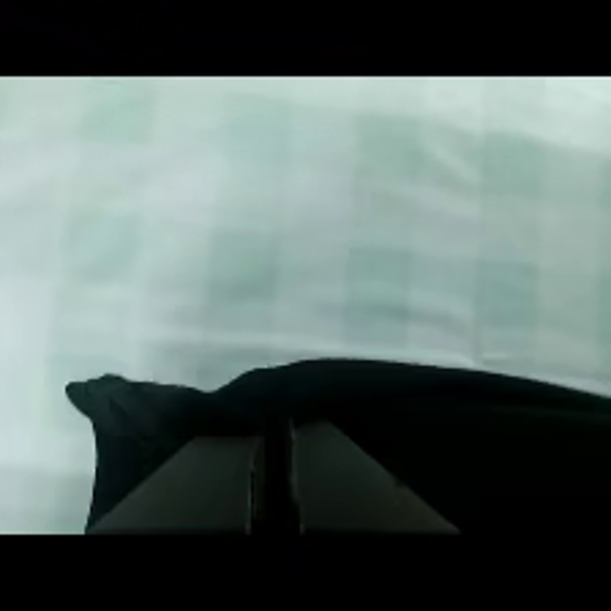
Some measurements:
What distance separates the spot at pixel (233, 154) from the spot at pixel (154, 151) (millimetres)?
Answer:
44 millimetres.
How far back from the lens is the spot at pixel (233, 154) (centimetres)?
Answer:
37 centimetres.
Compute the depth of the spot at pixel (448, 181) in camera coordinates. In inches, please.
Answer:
15 inches.
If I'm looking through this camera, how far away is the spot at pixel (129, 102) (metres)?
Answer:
0.37 metres.
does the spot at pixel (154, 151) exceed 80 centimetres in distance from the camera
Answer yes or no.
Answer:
No.
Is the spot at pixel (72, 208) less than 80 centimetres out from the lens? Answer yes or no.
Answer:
Yes.
